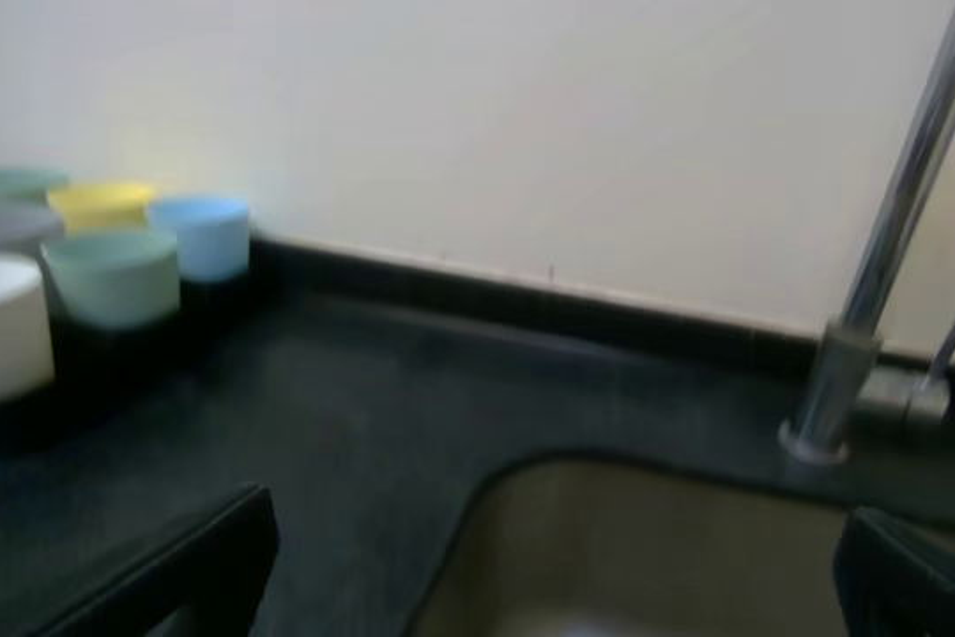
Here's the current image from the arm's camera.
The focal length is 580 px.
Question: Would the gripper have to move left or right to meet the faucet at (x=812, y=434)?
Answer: right

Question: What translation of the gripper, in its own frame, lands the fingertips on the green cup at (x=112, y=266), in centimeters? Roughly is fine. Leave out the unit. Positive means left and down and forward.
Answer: (+31, +8, +28)

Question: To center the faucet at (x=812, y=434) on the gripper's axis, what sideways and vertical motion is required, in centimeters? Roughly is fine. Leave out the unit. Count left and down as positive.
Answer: (-18, +20)

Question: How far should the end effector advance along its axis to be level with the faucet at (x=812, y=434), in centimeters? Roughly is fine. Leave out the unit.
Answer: 26

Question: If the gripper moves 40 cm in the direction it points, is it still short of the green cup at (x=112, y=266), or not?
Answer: No

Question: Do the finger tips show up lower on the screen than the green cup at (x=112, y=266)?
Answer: Yes

